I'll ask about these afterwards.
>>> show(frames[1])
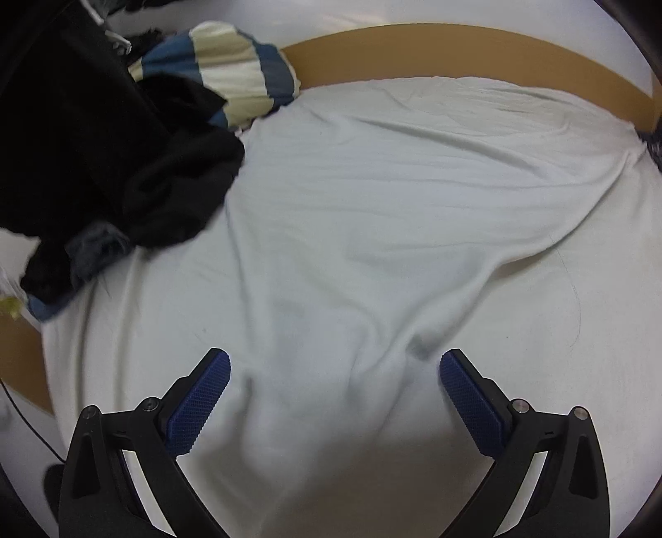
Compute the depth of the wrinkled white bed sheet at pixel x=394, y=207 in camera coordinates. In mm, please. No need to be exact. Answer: about 202 mm
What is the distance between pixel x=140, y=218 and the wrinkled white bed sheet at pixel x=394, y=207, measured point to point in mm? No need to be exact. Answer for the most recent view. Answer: about 297 mm
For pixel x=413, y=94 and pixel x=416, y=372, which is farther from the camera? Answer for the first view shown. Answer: pixel x=413, y=94
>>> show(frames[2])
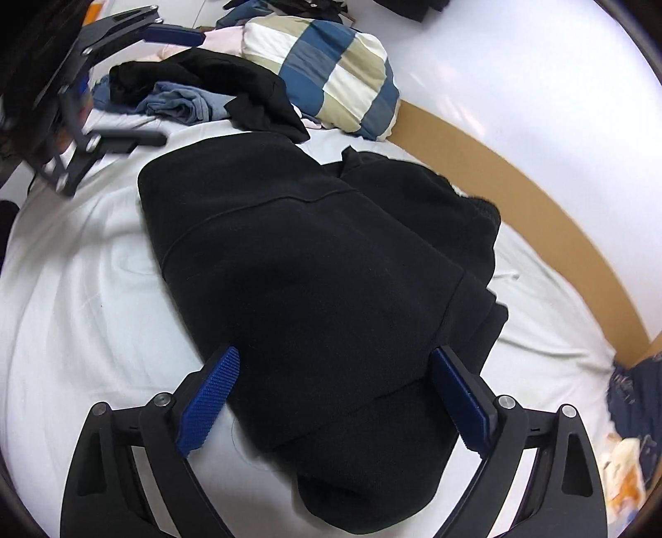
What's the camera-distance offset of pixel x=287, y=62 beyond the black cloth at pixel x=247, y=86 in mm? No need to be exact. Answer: about 129 mm
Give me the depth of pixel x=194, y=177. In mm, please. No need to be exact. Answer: about 151 mm
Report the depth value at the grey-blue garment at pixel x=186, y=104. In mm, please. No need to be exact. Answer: about 332 mm
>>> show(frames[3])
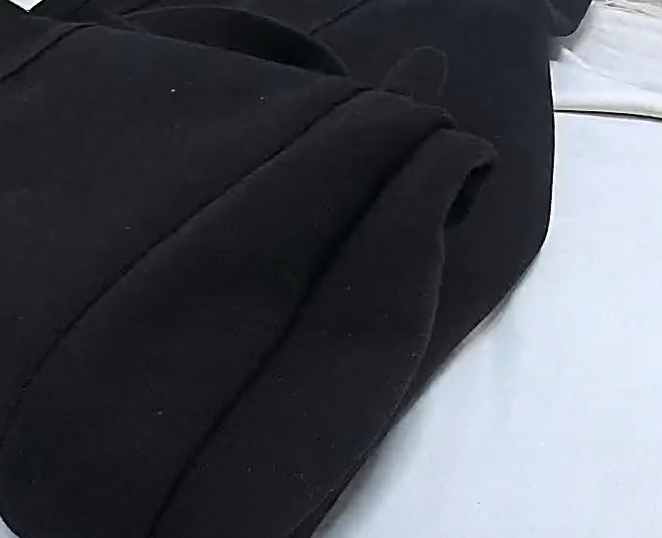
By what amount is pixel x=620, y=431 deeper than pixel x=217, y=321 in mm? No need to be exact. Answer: about 35 mm
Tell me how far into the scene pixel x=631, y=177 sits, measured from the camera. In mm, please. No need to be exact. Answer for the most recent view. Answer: about 235 mm
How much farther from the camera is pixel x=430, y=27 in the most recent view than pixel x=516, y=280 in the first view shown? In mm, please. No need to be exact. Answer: 136 mm
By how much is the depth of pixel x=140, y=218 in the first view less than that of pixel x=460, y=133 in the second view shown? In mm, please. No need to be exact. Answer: 569 mm
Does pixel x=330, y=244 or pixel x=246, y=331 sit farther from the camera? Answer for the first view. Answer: pixel x=330, y=244
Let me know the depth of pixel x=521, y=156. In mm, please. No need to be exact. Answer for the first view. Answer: about 201 mm
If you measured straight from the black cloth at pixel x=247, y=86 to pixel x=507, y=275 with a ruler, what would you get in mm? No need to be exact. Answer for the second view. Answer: about 662 mm
